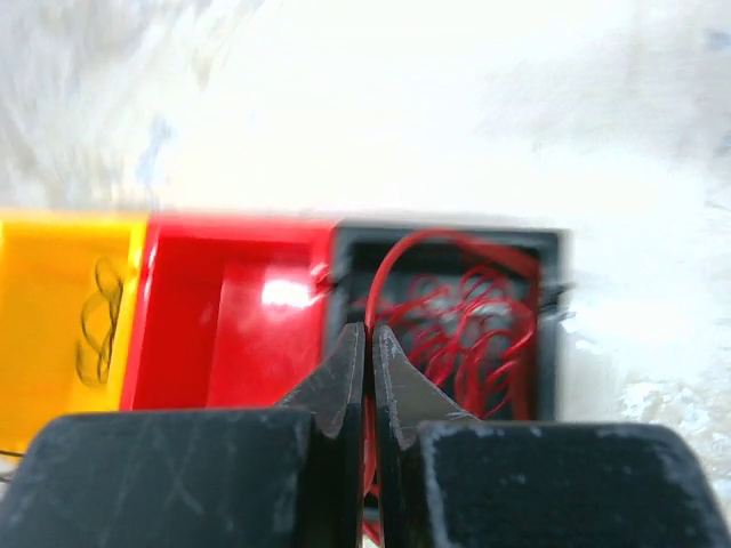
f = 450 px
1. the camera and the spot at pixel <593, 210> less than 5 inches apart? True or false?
False
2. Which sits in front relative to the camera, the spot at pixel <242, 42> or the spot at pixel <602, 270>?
The spot at pixel <602, 270> is in front.
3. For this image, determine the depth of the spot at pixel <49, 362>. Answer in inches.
About 13.2 inches.
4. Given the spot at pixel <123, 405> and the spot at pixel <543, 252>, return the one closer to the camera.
The spot at pixel <543, 252> is closer.
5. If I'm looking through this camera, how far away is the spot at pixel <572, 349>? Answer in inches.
About 11.2 inches from the camera.
